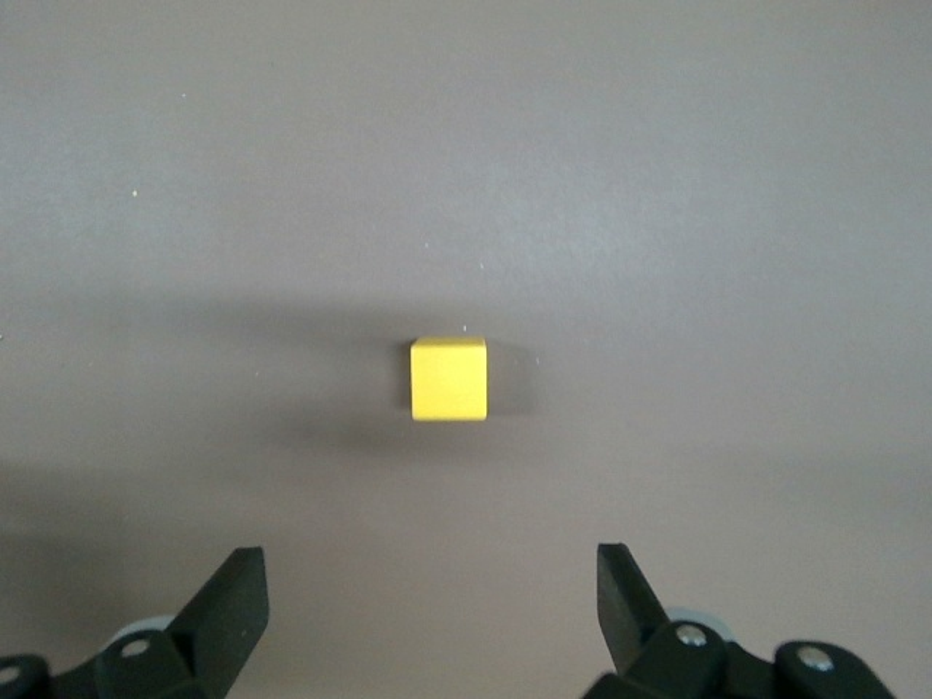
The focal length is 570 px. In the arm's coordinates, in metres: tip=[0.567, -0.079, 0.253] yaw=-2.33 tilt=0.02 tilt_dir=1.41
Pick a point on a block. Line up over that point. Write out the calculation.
Block: at (447, 364)
Going straight down, the gripper lands at: (455, 400)
Gap right in the picture ≈ -0.005 m
Gap up in the picture ≈ 0.024 m
Picture right, in the arm's axes = (cos(yaw), sin(yaw)) = (cos(-2.33), sin(-2.33)) = (-0.688, -0.725)
Picture up, in the arm's axes = (-sin(yaw), cos(yaw)) = (0.725, -0.688)
Move = gap right × picture right + gap up × picture up = -0.005 × (-0.688, -0.725) + 0.024 × (0.725, -0.688) = (0.021, -0.013) m
Target = tip + move = (0.567, -0.079) + (0.021, -0.013) = (0.588, -0.092) m
Length of the move = √(0.021² + (-0.013)²) = 0.025 m
Lined up before the move (within 0.02 m)? 0.025 ≥ 0.02, so no
